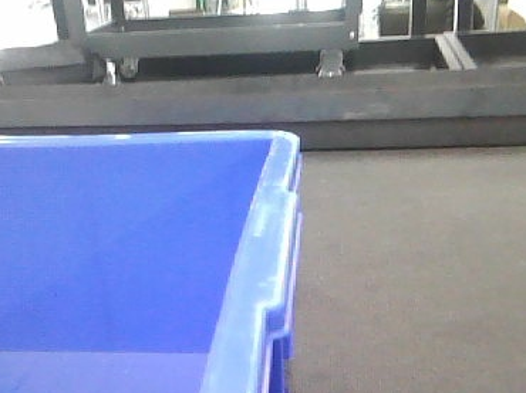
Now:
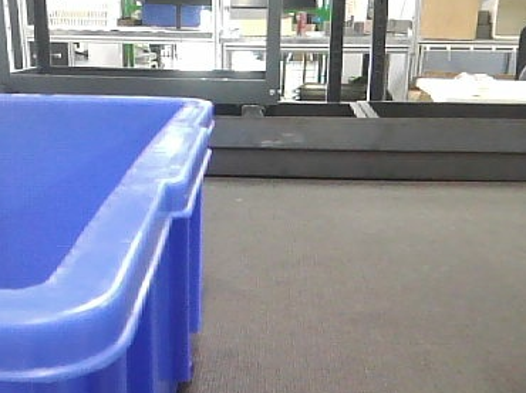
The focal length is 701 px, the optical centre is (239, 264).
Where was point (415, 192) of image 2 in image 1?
[509, 161]
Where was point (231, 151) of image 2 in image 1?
[313, 124]
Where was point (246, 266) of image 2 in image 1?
[334, 265]
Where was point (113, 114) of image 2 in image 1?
[201, 153]
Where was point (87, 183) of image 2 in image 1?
[179, 219]
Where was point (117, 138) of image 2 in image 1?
[206, 175]
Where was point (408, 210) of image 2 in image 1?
[501, 187]
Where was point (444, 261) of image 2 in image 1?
out of view
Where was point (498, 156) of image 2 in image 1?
out of view
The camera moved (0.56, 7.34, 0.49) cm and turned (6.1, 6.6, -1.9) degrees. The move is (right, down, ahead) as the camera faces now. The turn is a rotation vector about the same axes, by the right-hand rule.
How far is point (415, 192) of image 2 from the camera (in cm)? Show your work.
Same point in image 1: (509, 161)
Lens distortion: small
With the camera's turn undone = (509, 161) rotated by (-6.1, -6.6, 1.9) degrees = (420, 246)
Disparity in y = 246 - 192 = 54 px
Pixels from centre = 246 - 264 = -18 px
Depth = (focal length * move down - pixels from centre * move ahead) / disparity = (701 * 7.34 - (-18) * 0.49) / 54 = (5145.34 - (-8.82)) / 54 = 5154.16 / 54 = 95.4 cm
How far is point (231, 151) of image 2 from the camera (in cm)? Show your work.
Same point in image 1: (313, 124)
Lens distortion: small
With the camera's turn undone = (313, 124) rotated by (-6.1, -6.6, 1.9) degrees = (235, 202)
Disparity in y = 202 - 151 = 51 px
Pixels from centre = 202 - 264 = -62 px
Depth = (focal length * move down - pixels from centre * move ahead) / disparity = (701 * 7.34 - (-62) * 0.49) / 51 = (5145.34 - (-30.38)) / 51 = 5175.72 / 51 = 101.5 cm
